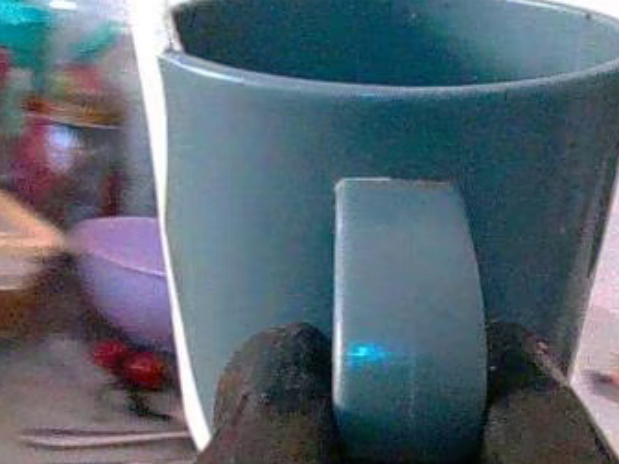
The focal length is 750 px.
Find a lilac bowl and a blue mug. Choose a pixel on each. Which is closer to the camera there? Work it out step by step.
Lilac bowl: at (128, 295), depth ≈ 42.4 cm
Blue mug: at (459, 115), depth ≈ 8.8 cm
Comparison: 8.8 < 42.4
Closer: blue mug
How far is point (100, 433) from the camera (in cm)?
37.4
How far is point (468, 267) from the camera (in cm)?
7.9
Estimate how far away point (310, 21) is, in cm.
15.2
